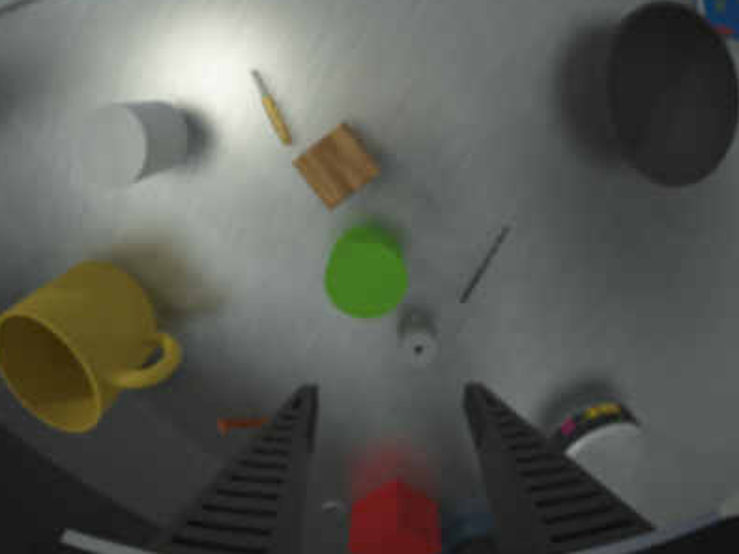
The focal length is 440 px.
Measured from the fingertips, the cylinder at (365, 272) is 11.7 centimetres away.
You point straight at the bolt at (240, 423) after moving 9.9 centimetres to the left and 14.7 centimetres down.
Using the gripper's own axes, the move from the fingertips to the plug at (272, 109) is 5.9 centimetres to the left, 7.8 centimetres up and 14.2 centimetres forward.
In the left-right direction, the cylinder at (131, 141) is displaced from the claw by 12.4 centimetres to the left.
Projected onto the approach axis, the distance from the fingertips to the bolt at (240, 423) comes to 14.5 centimetres.
